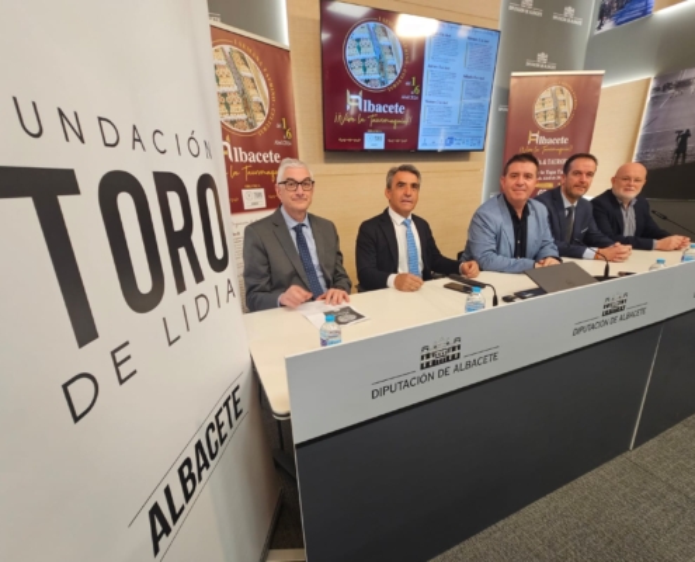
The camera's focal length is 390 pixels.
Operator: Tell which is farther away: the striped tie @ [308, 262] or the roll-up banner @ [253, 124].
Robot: the roll-up banner
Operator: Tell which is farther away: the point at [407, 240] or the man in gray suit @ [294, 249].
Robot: the point at [407, 240]
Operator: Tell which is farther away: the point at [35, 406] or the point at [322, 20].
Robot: the point at [322, 20]
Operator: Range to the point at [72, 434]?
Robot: 0.9 metres
